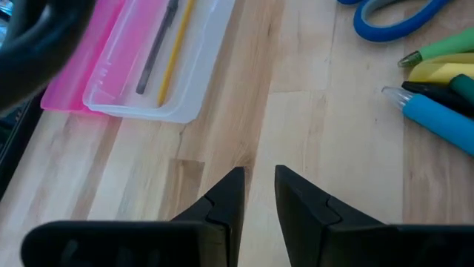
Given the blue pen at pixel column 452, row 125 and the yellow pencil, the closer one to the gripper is the blue pen.
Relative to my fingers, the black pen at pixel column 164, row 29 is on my left.
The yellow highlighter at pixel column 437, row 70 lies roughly 111 millimetres from the fingertips.
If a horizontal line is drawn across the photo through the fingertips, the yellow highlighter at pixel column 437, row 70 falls above it.
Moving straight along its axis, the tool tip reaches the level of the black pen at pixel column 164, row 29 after 207 millimetres.
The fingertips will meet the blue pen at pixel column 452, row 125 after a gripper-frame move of 92 millimetres right, 21 millimetres up and 12 millimetres forward.
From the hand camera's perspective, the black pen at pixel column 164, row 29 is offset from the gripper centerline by 77 millimetres up.
